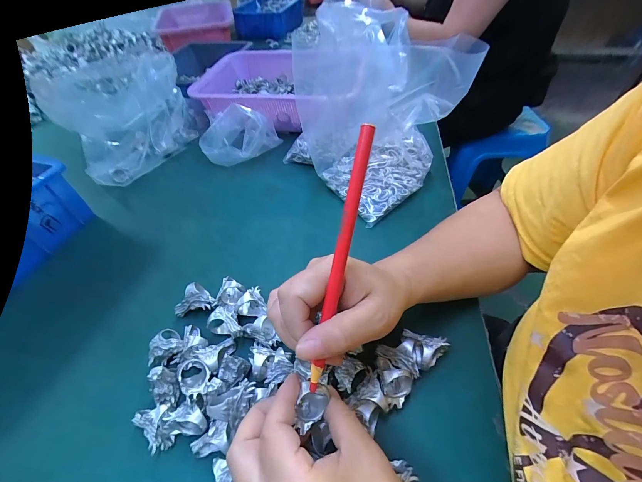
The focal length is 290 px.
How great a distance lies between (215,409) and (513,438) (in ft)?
0.683

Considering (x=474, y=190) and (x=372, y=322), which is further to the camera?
(x=474, y=190)

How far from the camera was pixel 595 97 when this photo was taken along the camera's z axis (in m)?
1.425

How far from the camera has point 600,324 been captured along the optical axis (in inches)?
6.48

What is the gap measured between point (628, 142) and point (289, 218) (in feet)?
1.073

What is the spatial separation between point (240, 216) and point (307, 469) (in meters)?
0.322

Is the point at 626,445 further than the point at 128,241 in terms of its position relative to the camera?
No

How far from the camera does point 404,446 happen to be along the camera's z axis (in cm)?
22.2

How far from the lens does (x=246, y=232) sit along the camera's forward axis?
0.392m

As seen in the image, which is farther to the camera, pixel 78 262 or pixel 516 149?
pixel 516 149

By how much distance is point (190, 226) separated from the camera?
407 millimetres

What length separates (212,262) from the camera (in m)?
0.356

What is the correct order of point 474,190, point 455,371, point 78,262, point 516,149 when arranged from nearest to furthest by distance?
point 455,371 → point 78,262 → point 516,149 → point 474,190

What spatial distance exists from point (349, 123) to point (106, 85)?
69.9cm

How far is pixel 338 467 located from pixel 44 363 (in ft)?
1.051

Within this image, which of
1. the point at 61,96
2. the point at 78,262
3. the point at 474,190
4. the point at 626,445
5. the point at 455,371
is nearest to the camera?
the point at 626,445

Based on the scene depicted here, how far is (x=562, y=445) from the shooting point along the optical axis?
0.535 ft

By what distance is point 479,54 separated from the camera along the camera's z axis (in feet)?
0.897

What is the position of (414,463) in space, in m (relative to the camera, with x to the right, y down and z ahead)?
(0.071, 0.168, 0.215)

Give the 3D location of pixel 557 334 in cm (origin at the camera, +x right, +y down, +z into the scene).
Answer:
(15.0, 5.9, 18.1)

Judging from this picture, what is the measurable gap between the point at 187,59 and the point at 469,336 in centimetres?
92.1

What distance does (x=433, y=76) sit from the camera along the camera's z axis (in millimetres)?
324

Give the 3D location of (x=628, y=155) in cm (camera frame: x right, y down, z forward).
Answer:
(17.9, -5.0, 16.6)
